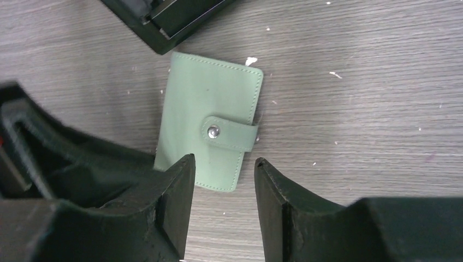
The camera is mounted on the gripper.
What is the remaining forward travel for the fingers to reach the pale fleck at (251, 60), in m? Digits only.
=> 0.082
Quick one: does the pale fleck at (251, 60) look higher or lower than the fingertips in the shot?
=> higher
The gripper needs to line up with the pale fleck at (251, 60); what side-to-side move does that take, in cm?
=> 2.1 right
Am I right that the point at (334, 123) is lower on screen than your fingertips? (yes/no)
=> no
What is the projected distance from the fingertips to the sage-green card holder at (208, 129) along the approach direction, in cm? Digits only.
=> 4.1
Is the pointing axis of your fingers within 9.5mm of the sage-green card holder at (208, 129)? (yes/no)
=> no
